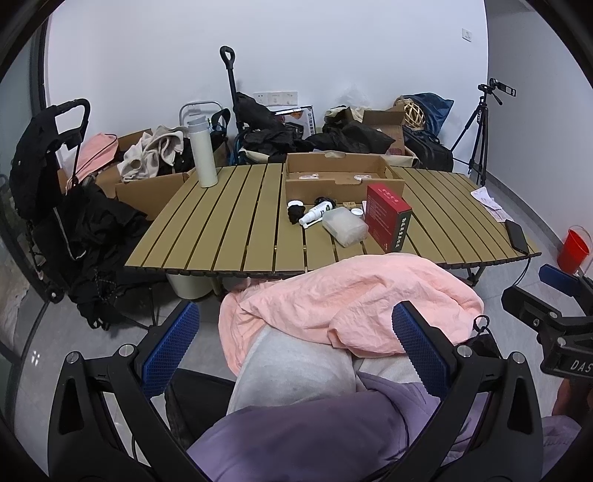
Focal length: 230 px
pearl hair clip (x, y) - No pearl hair clip visible.
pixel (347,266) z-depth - 30.3 centimeters.
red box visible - True.
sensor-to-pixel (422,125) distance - 103.8 centimeters.
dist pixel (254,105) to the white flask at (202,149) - 53.5 centimeters.
